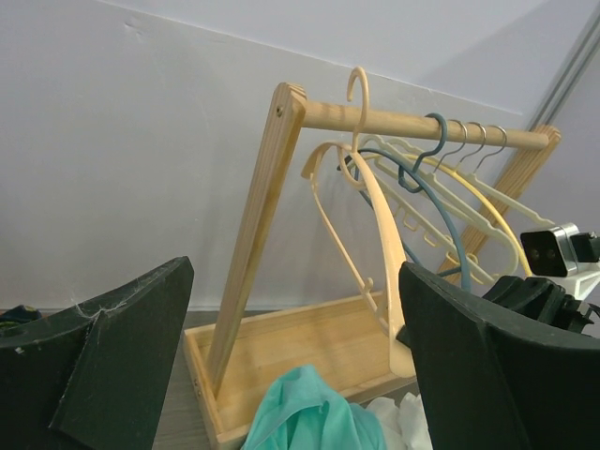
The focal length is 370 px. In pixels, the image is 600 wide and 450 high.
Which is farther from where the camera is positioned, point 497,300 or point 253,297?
point 253,297

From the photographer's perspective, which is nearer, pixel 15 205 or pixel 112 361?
pixel 112 361

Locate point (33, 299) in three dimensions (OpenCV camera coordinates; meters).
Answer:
(-0.549, 0.150, 0.747)

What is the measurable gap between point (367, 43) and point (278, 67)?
0.536 feet

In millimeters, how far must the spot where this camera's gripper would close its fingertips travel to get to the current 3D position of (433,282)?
55

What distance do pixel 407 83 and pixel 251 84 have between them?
300mm

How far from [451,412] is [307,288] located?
85.4 cm

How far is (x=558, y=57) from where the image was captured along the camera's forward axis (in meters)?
0.760

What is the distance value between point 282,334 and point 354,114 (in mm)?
585

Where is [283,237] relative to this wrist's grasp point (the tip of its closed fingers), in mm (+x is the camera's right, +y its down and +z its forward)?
(-35, 8, 685)

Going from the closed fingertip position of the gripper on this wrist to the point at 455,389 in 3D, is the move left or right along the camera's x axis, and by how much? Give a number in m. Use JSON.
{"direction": "right", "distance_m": 0.043}

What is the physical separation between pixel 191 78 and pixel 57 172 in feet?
0.921

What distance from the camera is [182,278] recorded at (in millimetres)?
139

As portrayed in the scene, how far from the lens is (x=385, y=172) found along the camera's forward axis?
0.664 meters

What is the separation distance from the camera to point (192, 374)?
694 millimetres

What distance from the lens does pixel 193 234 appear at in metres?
0.764

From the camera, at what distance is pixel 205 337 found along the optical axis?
0.752 metres

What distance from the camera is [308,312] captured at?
34.72 inches

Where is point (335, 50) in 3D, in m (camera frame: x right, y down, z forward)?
(0.061, -0.306, 0.634)

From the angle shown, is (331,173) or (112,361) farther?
(331,173)

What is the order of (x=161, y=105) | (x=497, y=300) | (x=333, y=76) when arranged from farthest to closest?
1. (x=333, y=76)
2. (x=161, y=105)
3. (x=497, y=300)

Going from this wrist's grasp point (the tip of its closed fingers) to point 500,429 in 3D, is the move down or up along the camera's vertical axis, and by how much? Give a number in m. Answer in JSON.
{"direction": "down", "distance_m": 0.026}

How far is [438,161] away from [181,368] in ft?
1.994

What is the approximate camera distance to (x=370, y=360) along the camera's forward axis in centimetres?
84.9

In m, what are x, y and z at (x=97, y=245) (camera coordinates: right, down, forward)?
(-0.398, 0.037, 0.718)

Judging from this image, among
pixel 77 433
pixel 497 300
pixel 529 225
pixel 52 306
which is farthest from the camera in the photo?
pixel 529 225

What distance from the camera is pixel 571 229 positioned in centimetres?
29.8
